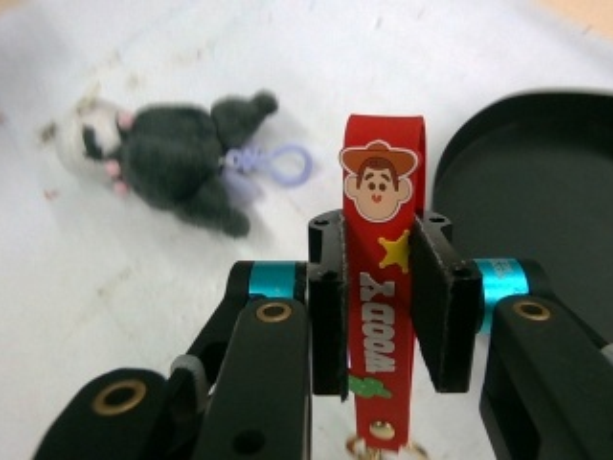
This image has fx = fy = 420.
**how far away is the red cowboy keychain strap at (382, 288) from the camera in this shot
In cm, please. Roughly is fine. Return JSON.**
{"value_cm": 11}

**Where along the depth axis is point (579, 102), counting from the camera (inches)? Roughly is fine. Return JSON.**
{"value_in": 9}

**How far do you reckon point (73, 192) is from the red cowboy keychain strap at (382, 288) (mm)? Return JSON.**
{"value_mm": 266}

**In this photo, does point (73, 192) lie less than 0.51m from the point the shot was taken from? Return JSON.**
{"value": true}

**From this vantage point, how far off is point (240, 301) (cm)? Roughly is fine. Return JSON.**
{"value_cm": 8}

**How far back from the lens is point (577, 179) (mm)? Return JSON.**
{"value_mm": 235}

